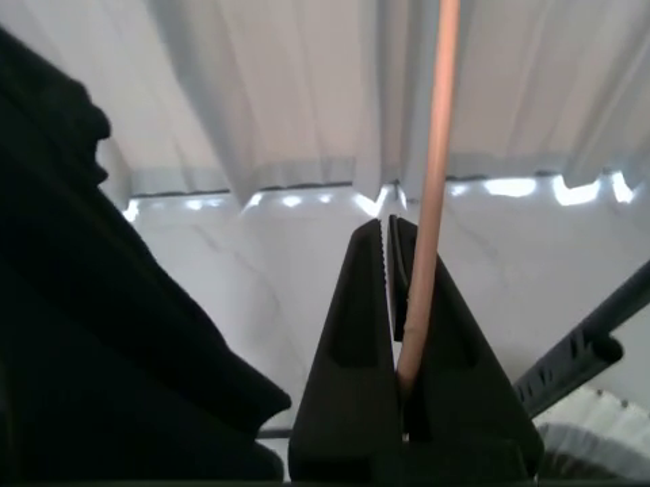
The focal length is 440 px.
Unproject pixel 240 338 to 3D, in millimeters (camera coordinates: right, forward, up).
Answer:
(-223, 1180, -254)

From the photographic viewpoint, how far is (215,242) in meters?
1.351

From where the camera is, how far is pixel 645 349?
3.474ft

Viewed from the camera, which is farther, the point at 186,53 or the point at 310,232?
the point at 310,232

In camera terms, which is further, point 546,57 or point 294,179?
point 294,179

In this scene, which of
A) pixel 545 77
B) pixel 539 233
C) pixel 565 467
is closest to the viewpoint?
pixel 565 467

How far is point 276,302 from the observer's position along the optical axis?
123.1cm

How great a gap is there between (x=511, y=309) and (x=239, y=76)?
3.052ft

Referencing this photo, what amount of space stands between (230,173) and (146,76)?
343 mm

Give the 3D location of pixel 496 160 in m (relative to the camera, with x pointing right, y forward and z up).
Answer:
(0.515, 1.283, 0.250)

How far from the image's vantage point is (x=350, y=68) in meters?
1.063

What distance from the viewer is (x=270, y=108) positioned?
1.207m

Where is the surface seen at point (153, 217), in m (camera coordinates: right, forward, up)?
(-0.539, 1.412, 0.084)

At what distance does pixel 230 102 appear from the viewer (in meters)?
1.149

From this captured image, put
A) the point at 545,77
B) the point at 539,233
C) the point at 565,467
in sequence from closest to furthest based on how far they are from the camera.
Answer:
the point at 565,467, the point at 545,77, the point at 539,233

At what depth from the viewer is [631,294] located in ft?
0.992

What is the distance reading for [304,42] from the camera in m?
1.013

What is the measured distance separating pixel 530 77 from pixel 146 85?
925 mm

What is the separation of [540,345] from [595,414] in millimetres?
457

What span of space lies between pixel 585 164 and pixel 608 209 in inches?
6.36

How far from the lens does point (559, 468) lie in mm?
859

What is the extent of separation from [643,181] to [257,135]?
3.950 feet
